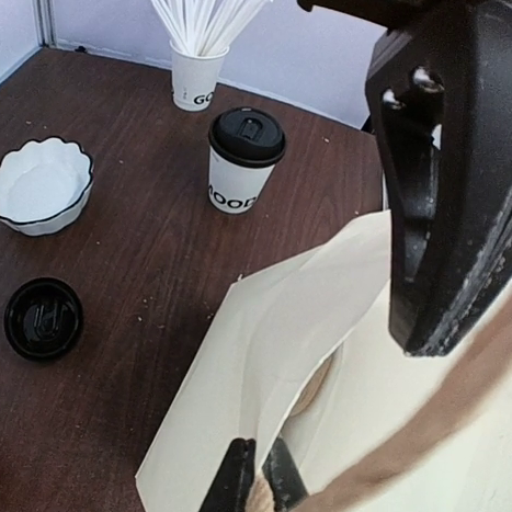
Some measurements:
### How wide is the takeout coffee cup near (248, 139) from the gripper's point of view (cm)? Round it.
8cm or so.

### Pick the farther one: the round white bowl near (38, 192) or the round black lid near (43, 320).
The round white bowl lies farther out.

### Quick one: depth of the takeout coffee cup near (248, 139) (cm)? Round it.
The takeout coffee cup near (248, 139) sits about 37cm away.

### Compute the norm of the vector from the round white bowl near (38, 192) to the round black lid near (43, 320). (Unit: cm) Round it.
Roughly 17cm.

